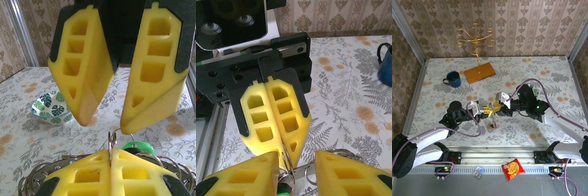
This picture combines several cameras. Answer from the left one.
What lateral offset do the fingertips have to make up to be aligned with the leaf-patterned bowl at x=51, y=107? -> Just about 15.5 centimeters left.
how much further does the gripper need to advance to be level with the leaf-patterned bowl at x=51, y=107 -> 31.9 centimeters in the pointing direction.
